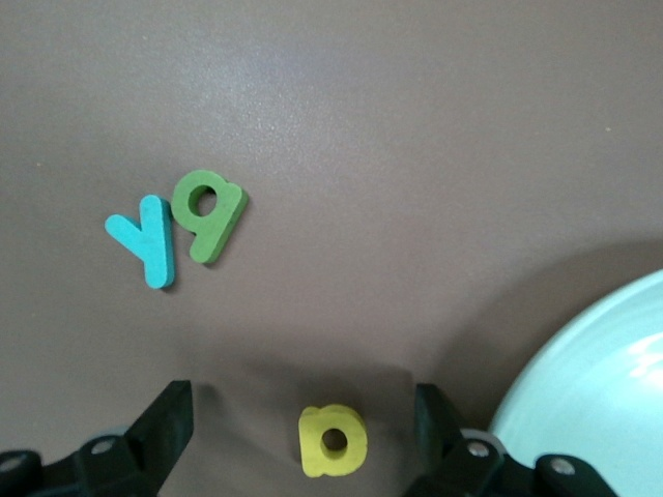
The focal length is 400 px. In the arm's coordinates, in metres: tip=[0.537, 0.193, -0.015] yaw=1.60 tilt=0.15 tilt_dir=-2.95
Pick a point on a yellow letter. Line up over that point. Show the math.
Yellow letter: pixel (321, 460)
Spot straight below the gripper: (307, 395)
Error right in the picture ~ 0.006 m
Error up in the picture ~ -0.019 m
Picture right, in the arm's axes = (cos(yaw), sin(yaw)) = (cos(1.60), sin(1.60)) = (-0.029, 1.000)
Picture up, in the arm's axes = (-sin(yaw), cos(yaw)) = (-1.000, -0.029)
Move = error right * picture right + error up * picture up = 0.006 * (-0.029, 1.000) + (-0.019) * (-1.000, -0.029) = (0.019, 0.007) m
Target = tip + move = (0.537, 0.193) + (0.019, 0.007) = (0.556, 0.200) m
Distance to move = sqrt(0.019**2 + 0.007**2) = 0.02025 m
Lined up to begin with (within 0.02 m)? 0.02025 >= 0.02, so no
